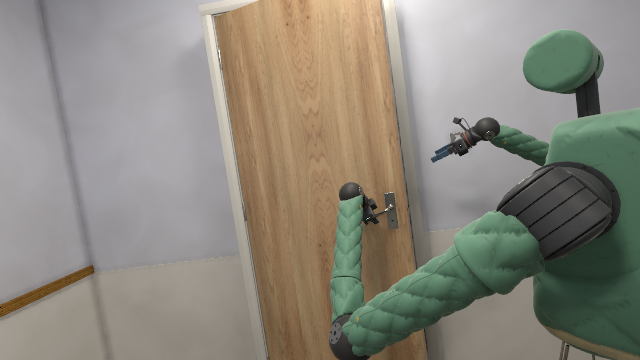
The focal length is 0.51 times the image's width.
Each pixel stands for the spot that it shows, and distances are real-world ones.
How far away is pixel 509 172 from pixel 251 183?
126.3 centimetres

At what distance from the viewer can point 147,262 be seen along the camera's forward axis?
6.040 ft

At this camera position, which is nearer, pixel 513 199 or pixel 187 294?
pixel 513 199

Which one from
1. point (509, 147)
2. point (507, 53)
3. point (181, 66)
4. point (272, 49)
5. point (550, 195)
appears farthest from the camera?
point (181, 66)

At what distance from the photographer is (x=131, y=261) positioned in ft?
6.063

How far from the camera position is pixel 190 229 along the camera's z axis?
1806 millimetres

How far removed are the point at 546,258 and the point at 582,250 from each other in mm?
146

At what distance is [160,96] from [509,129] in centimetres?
164.2

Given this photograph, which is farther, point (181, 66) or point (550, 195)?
point (181, 66)

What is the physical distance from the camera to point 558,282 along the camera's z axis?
2.178 ft

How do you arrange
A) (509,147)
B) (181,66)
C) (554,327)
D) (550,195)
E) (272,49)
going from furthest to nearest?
(181,66) > (272,49) > (509,147) > (554,327) > (550,195)

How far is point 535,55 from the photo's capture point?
0.677 metres

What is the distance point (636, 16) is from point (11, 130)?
2914 mm

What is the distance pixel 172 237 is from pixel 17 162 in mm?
759

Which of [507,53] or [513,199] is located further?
[507,53]

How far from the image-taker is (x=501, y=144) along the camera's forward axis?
1.259 meters

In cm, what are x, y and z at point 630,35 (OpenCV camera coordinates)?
(143.9, -67.0, 155.8)

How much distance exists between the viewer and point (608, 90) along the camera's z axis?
1.584 metres

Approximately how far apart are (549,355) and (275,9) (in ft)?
6.996

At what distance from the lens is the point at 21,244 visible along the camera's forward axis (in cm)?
150.5

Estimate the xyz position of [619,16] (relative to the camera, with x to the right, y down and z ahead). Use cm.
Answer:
(138.6, -75.7, 155.5)

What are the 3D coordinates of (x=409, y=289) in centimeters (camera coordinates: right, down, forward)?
(18.5, 22.7, 69.6)

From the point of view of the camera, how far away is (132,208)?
182.3 centimetres
